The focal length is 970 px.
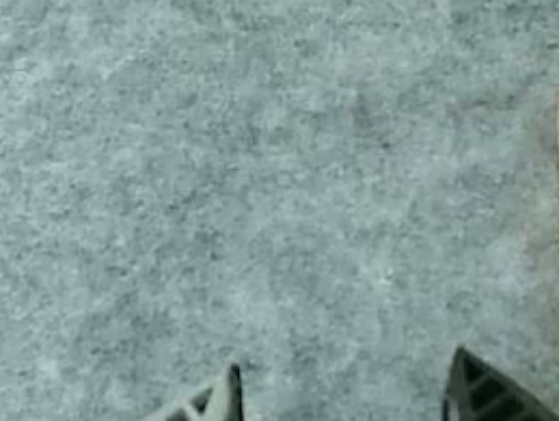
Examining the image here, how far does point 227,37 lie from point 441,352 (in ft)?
0.324

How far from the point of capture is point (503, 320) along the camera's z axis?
20.0cm

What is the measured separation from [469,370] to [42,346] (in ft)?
0.378

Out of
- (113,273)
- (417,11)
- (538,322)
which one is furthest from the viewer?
(417,11)

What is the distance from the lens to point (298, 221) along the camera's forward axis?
0.219 m

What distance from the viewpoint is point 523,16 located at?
0.236m

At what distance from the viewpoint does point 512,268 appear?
0.671 feet

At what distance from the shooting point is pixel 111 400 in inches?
8.12

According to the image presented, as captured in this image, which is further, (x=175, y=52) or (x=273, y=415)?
(x=175, y=52)

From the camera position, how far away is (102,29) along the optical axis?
0.255 metres

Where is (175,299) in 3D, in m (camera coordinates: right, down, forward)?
(-0.023, 0.019, 0.215)

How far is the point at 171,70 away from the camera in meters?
0.245

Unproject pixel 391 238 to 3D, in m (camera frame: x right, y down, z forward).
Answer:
(0.025, 0.006, 0.213)

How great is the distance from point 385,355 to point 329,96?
6.7 cm

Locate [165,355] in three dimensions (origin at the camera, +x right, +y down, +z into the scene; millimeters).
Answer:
(-24, 31, 209)

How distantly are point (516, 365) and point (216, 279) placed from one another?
0.067 metres

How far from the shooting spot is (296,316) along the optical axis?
20.8 cm

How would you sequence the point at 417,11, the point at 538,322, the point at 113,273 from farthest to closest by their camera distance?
the point at 417,11 > the point at 113,273 > the point at 538,322

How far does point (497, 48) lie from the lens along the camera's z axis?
0.233 metres

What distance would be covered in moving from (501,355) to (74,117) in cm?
11.8

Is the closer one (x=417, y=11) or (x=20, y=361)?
(x=20, y=361)

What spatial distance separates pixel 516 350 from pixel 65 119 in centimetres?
12.2

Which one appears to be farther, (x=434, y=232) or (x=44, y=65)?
(x=44, y=65)
